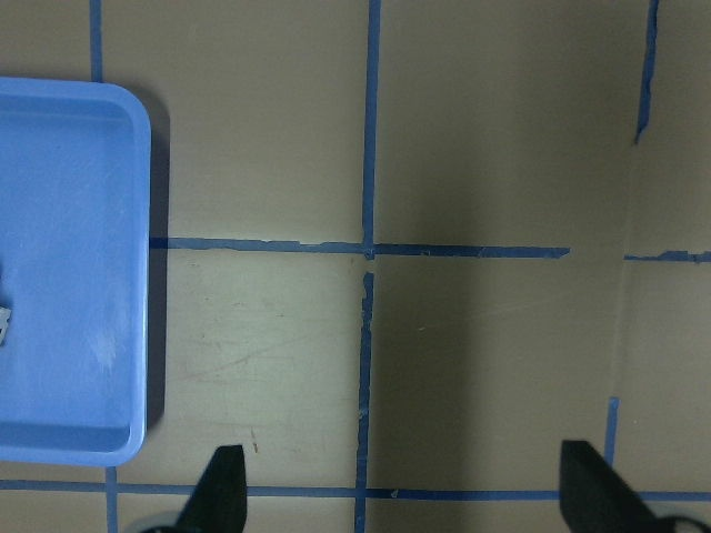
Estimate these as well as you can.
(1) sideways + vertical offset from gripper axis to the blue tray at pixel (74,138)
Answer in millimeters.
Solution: 261 to the left; 140 up
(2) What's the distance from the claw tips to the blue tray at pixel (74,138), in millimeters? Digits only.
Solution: 424
